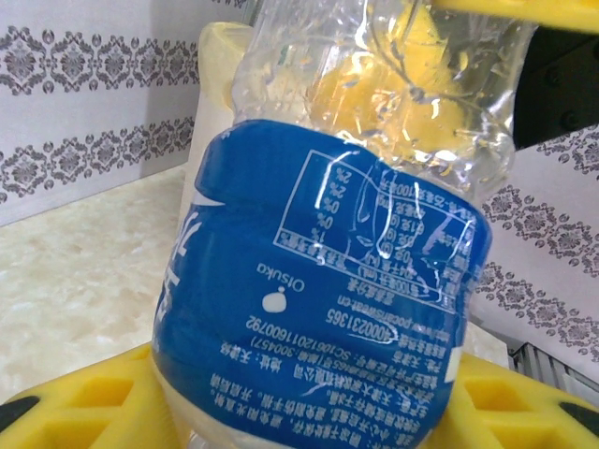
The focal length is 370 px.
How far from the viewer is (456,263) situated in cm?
6.0

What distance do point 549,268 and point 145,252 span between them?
0.66m

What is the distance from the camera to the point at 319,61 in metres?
0.07

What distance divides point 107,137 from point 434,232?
0.58m

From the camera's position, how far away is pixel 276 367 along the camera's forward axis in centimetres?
5.5

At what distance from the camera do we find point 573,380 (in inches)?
25.27

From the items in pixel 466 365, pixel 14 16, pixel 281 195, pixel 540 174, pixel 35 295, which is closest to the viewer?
pixel 281 195

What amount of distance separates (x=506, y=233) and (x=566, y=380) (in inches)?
10.95

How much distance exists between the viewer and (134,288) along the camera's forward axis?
1.508 ft

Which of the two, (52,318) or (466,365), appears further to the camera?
(52,318)

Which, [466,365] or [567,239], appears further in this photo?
[567,239]

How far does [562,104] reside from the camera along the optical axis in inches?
4.65

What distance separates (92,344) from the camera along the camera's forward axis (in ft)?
1.25

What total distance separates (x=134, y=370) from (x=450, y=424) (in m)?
0.06

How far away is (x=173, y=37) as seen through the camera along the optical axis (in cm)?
54.5

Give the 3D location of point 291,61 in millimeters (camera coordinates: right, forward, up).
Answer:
(0, 71, 32)

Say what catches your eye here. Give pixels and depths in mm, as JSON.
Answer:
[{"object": "blue label", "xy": [318, 309], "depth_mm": 55}]

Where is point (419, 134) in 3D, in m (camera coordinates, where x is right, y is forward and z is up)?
(0.023, 0.068, 0.017)
